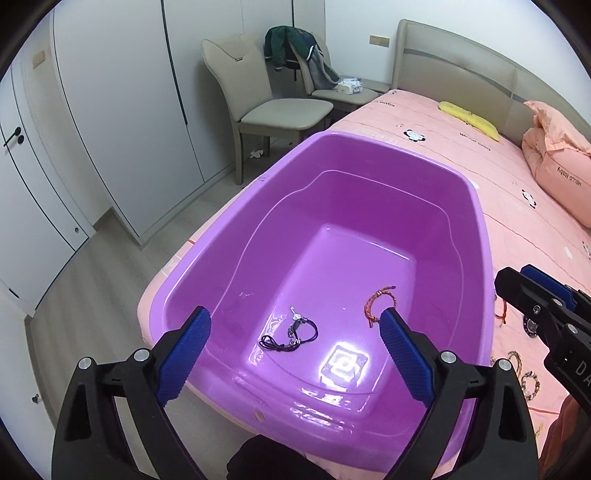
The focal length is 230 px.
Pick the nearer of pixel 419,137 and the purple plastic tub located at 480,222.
purple plastic tub located at 480,222
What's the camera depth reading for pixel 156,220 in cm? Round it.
106
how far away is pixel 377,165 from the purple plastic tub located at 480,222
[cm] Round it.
18
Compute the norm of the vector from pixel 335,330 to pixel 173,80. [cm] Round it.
117
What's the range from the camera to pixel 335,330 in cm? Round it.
31
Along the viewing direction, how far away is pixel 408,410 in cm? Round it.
15
